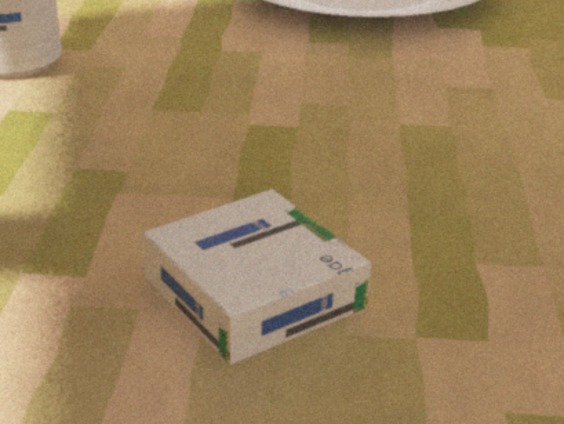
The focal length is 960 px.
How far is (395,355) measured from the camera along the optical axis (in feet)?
1.458

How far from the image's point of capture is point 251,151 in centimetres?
60.9

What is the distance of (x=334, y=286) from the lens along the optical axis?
451mm

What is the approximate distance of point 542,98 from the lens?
68.4 centimetres

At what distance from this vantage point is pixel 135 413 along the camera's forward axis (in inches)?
15.95

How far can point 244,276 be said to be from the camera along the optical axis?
0.445 m
